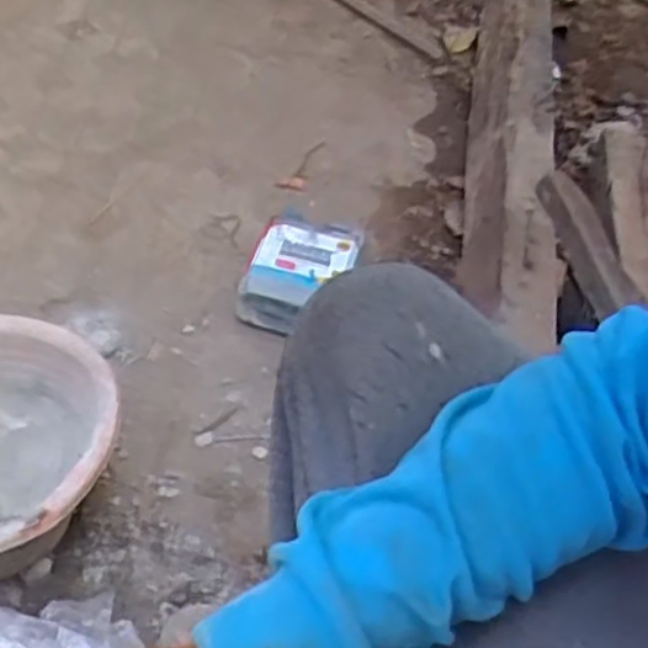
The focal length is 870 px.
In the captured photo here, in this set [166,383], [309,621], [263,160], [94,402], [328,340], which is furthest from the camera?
[263,160]

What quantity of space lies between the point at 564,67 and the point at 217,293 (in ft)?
2.176

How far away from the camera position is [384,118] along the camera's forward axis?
128.7 cm

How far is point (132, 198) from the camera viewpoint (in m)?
1.168

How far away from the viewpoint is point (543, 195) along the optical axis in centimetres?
103.1

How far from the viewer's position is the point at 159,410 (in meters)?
0.961

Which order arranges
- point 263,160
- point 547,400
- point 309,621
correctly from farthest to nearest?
point 263,160 → point 547,400 → point 309,621

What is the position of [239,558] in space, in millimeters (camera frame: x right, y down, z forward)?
(-83, 232, 851)

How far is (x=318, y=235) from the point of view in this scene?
3.449 ft

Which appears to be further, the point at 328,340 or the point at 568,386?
the point at 328,340

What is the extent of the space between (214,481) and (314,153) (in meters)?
0.523

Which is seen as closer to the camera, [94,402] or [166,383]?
[94,402]

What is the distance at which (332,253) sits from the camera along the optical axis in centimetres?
104.2

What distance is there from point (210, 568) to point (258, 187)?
21.77 inches

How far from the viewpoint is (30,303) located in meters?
1.035

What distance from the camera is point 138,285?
1067 millimetres

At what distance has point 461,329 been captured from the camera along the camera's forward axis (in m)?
0.471

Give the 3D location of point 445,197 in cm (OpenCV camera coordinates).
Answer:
(16.3, -17.0, 121.3)

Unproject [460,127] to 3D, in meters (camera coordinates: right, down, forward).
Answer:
(0.193, -0.280, 1.287)

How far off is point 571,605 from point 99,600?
51.2 centimetres

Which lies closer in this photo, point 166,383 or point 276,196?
point 166,383

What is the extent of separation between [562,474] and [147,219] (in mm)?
847

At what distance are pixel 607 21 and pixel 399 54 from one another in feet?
1.114
